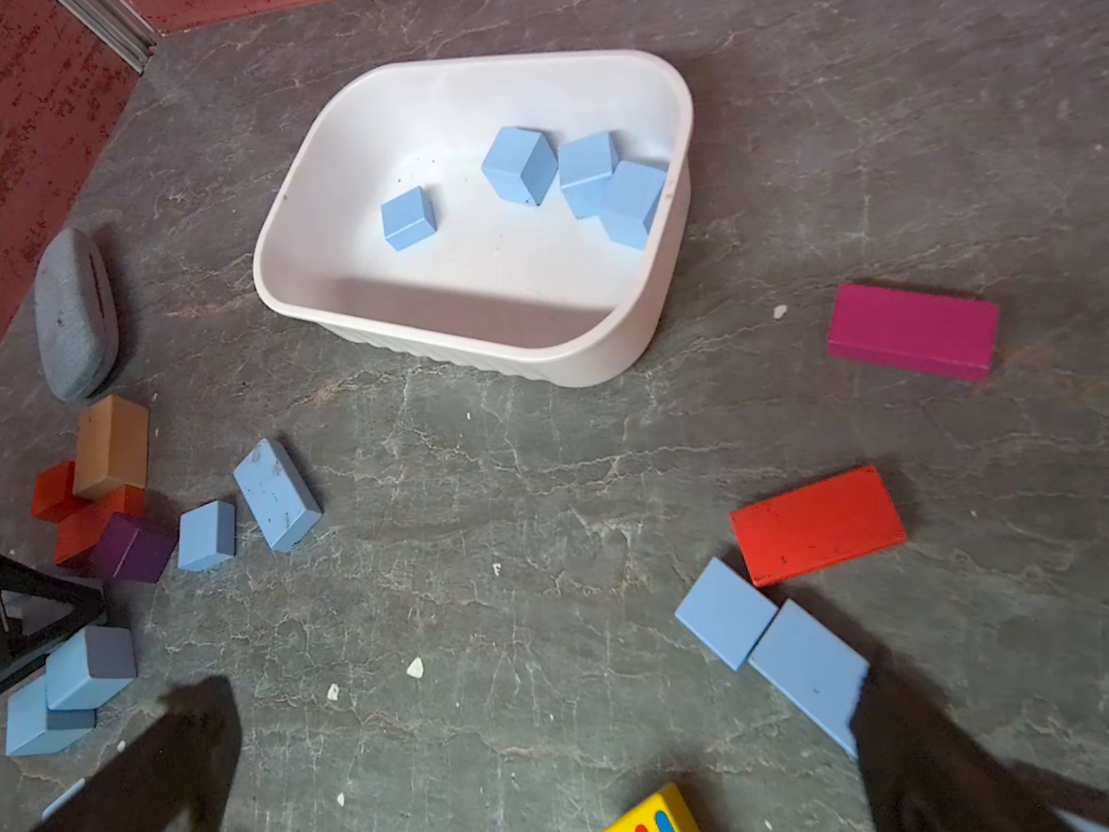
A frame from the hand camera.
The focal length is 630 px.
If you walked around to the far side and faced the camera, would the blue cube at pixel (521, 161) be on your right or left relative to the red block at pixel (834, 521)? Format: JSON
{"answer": "right"}
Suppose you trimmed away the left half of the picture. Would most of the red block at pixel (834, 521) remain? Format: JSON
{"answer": "yes"}
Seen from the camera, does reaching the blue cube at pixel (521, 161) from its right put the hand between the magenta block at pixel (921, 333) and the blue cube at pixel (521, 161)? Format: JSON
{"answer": "yes"}
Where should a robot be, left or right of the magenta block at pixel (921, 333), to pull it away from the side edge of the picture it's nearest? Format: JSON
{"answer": "left"}
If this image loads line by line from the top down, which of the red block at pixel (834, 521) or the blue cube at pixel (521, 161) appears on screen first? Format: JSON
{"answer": "the blue cube"}
